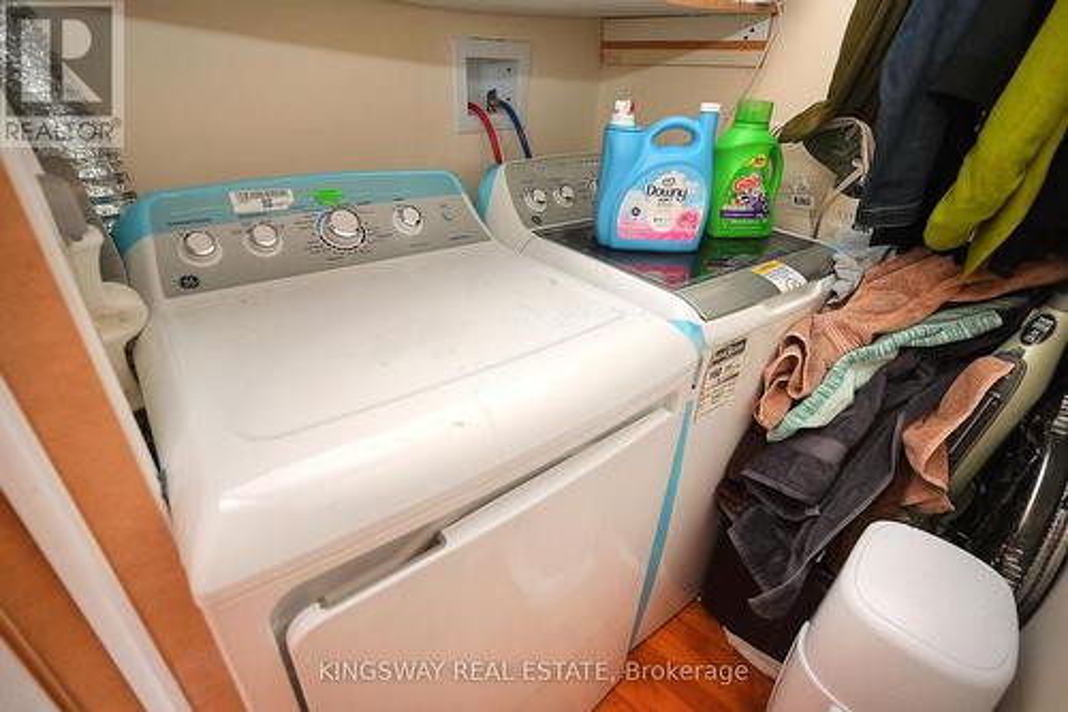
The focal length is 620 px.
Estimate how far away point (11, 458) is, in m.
0.565
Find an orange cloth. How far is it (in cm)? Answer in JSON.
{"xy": [940, 430], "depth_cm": 105.3}
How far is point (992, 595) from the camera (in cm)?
98.4
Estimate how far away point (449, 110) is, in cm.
143.5
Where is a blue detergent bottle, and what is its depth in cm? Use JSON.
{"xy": [654, 182], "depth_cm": 117.5}
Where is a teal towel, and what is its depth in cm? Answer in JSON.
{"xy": [883, 356], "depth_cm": 111.8}
